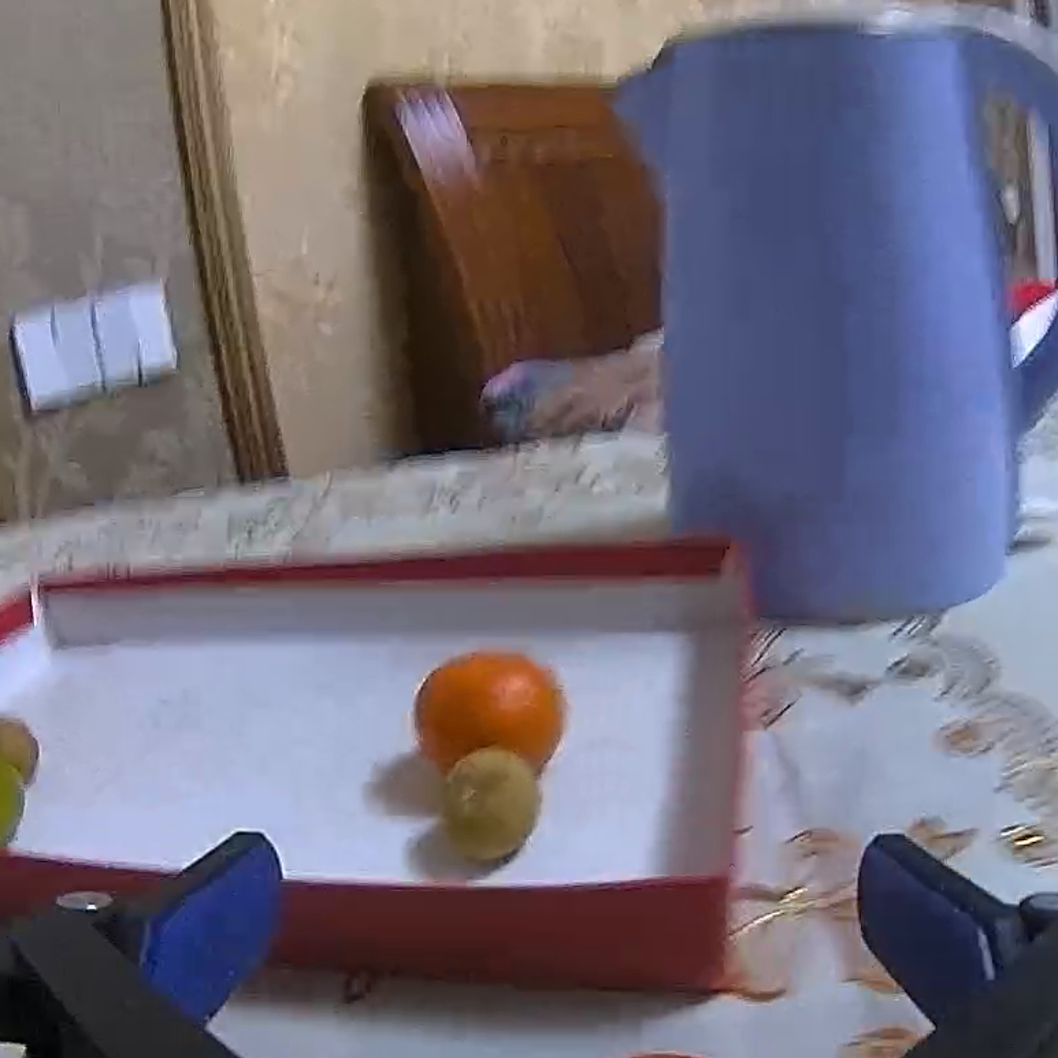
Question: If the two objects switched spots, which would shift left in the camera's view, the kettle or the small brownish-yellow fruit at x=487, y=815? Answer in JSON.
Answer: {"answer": "the kettle"}

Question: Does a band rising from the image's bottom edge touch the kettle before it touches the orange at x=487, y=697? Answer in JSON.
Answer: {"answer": "no"}

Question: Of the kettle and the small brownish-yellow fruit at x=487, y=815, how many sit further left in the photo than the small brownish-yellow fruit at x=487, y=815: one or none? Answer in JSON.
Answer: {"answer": "none"}

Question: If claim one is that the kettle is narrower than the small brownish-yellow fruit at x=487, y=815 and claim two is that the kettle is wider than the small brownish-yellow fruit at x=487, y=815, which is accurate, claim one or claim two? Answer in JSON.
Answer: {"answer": "claim two"}

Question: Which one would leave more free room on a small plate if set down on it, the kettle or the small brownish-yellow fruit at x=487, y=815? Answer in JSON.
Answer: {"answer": "the small brownish-yellow fruit"}

